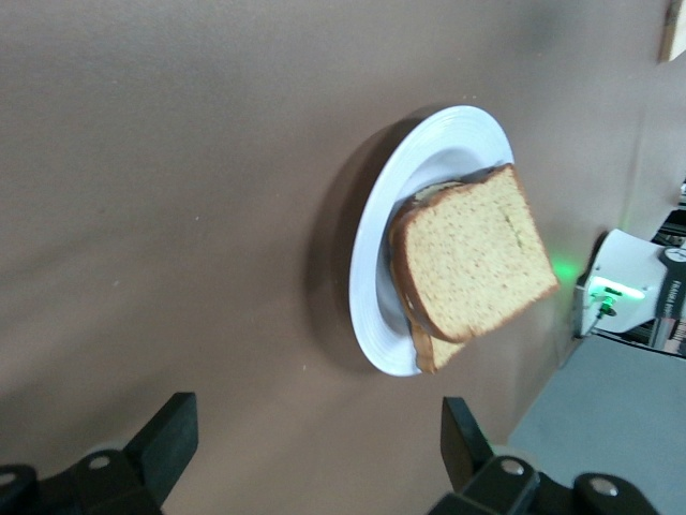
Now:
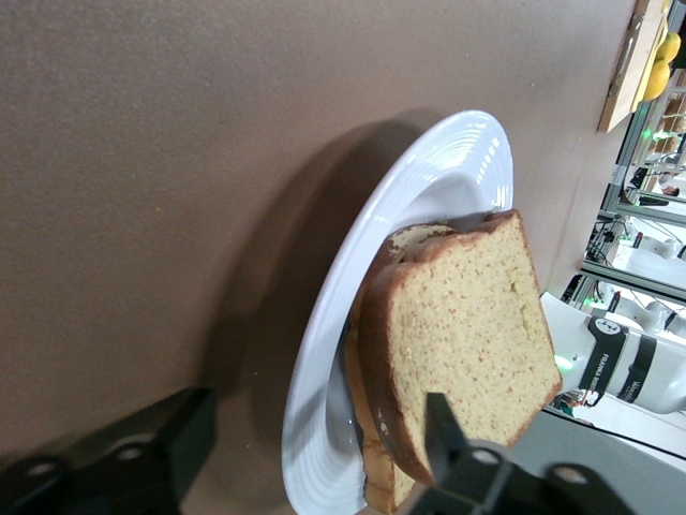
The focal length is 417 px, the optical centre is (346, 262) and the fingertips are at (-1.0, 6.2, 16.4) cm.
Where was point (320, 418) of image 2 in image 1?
[373, 301]
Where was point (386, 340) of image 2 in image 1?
[405, 254]
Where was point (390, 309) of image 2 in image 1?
[406, 236]
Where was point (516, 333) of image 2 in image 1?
[510, 249]
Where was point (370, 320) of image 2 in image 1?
[396, 244]
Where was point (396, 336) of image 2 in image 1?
[411, 251]
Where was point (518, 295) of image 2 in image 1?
[511, 223]
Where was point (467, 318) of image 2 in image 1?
[465, 239]
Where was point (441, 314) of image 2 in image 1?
[443, 238]
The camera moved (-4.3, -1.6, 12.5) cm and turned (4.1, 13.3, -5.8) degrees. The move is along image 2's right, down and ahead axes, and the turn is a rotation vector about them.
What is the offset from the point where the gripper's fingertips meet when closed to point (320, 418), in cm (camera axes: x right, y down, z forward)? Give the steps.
Match in image 1: (373, 301)
Lens distortion: small
Corrected for the turn = (373, 301) rotated by (-4.1, -13.3, 5.8) degrees = (270, 330)
Parallax in y = 330 - 418 = -88 px
Pixels from centre = 330 - 262 = 68 px
Depth = (focal length · move down - pixels from centre · move ahead) / parallax = (417 · (-1.6) - 68 · 12.5) / (-88) = (-667.2 - 850) / (-88) = -1517.2 / (-88) = 17.2 cm
Right of the camera = (x - centre x) · depth / focal length = (320 - 346) · 17.2 / 417 = -1.1 cm
Down from the camera = (y - centre y) · depth / focal length = (418 - 262) · 17.2 / 417 = 6.4 cm
Offset = (right, down, depth) - fingertips = (-1.1, 6.4, 17.2) - (-1.0, 6.2, 16.4) = (-0.1, 0.2, 0.8) cm
If I closed now, would that point be between the fingertips? maybe
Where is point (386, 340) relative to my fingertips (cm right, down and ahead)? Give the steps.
Match in image 1: (405, 254)
Lens distortion: small
Corrected for the turn = (405, 254) rotated by (-4.1, -13.3, 5.8) degrees = (307, 285)
Parallax in x = 307 - 386 = -79 px
Pixels from centre = 307 - 346 = -39 px
Depth = (focal length · move right - pixels from centre · move ahead) / parallax = (417 · (-4.3) - (-39) · 12.5) / (-79) = (-1793.1 - (-487.5)) / (-79) = -1305.6 / (-79) = 16.5 cm
Right of the camera = (x - centre x) · depth / focal length = (386 - 346) · 16.5 / 417 = 1.6 cm
Down from the camera = (y - centre y) · depth / focal length = (340 - 262) · 16.5 / 417 = 3.1 cm
Offset = (right, down, depth) - fingertips = (1.6, 3.1, 16.5) - (-1.0, 6.2, 16.4) = (2.6, -3.1, 0.1) cm
If I closed now, would that point be between the fingertips? no
